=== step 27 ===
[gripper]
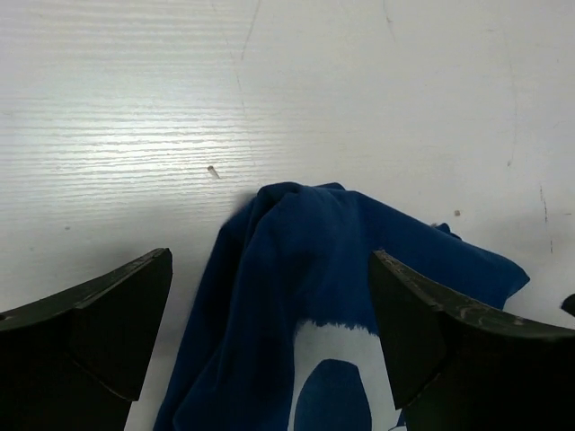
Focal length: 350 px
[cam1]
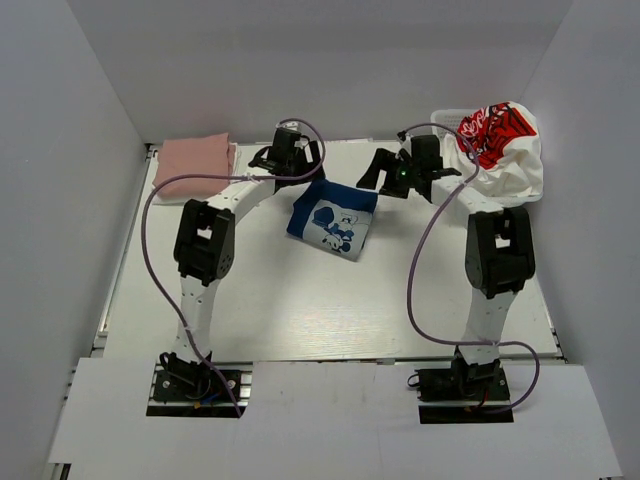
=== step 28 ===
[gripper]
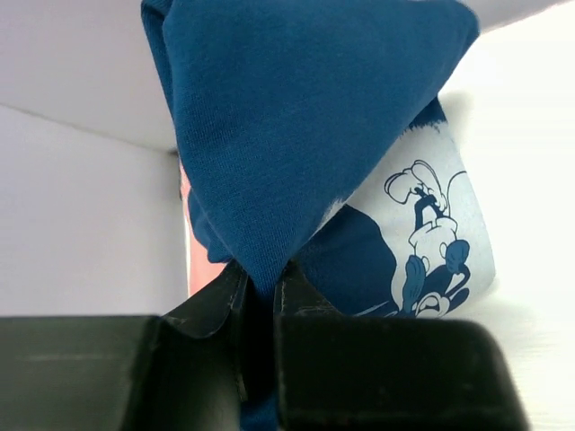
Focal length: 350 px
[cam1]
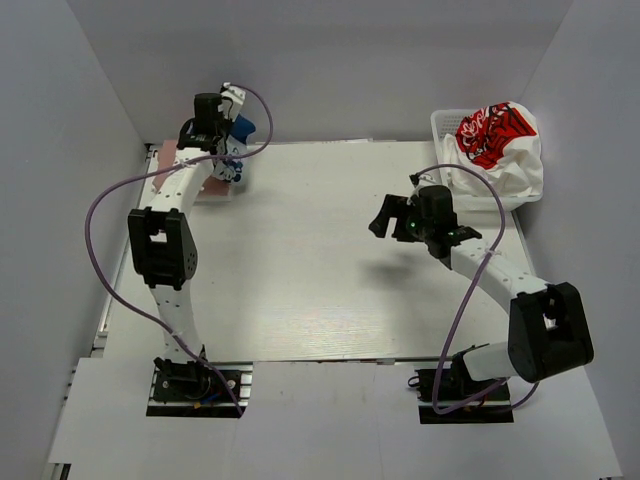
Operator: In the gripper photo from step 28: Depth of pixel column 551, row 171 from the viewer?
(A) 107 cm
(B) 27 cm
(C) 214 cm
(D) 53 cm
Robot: (B) 27 cm
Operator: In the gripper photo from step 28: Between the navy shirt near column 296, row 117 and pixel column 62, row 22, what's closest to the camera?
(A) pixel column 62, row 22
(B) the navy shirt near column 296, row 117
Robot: (B) the navy shirt near column 296, row 117
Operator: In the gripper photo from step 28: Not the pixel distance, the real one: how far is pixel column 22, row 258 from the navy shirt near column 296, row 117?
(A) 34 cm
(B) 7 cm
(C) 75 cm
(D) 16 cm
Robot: (A) 34 cm
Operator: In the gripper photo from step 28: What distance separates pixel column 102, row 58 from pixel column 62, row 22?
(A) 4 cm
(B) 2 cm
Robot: (A) 4 cm
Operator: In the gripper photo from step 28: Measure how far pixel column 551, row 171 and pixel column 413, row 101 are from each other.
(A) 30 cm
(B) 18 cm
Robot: (B) 18 cm
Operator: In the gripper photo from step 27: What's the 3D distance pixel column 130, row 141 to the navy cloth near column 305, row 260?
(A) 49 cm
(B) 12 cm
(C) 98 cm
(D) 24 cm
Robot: (B) 12 cm
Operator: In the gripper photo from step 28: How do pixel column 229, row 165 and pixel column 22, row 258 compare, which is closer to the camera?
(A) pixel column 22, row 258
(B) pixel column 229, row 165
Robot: (B) pixel column 229, row 165
